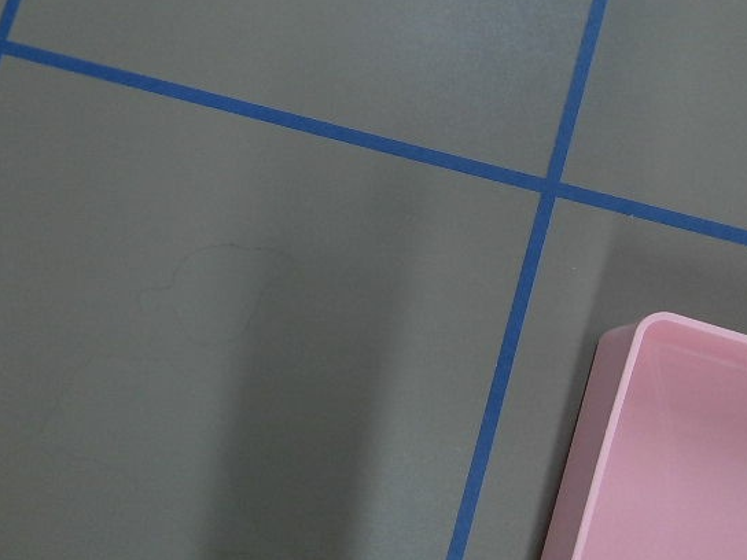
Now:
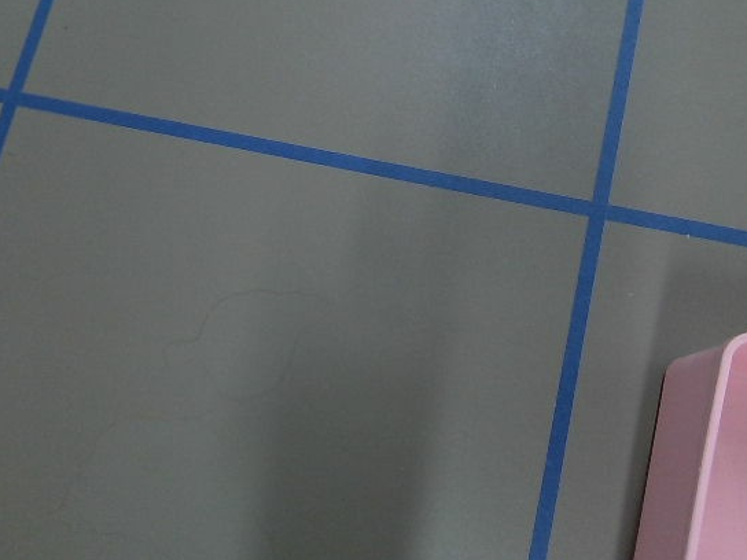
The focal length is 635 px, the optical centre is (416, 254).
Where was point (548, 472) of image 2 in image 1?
[485, 425]
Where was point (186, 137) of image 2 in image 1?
[164, 94]
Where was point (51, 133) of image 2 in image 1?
[34, 83]
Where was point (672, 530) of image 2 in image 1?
[582, 481]
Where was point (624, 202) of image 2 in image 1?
[575, 181]
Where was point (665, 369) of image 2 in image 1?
[598, 340]
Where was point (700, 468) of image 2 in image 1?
[607, 429]
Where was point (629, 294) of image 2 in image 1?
[572, 267]
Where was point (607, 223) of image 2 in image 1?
[558, 199]
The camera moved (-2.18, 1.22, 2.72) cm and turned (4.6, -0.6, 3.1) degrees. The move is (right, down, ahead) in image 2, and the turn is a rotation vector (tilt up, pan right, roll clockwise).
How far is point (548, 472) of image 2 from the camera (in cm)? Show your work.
Same point in image 1: (485, 425)
Lens distortion: small
Without the rotation = (485, 425) rotated by (-4.6, 0.6, -3.1) degrees = (504, 477)
Parallax in x = 504 - 548 = -44 px
Pixels from centre = 504 - 416 = 88 px
Depth = (focal length * move right - pixels from centre * move ahead) / parallax = (635 * (-2.18) - 88 * 2.72) / (-44) = (-1384.3 - 239.36) / (-44) = -1623.66 / (-44) = 36.9 cm
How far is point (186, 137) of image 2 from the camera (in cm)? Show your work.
Same point in image 1: (164, 94)
Lens distortion: small
Without the rotation = (164, 94) rotated by (-4.6, 0.6, -3.1) degrees = (169, 161)
Parallax in y = 161 - 137 = 24 px
Pixels from centre = 161 - 254 = -93 px
Depth = (focal length * move down - pixels from centre * move ahead) / parallax = (635 * 1.22 - (-93) * 2.72) / 24 = (774.7 - (-252.96)) / 24 = 1027.66 / 24 = 42.8 cm
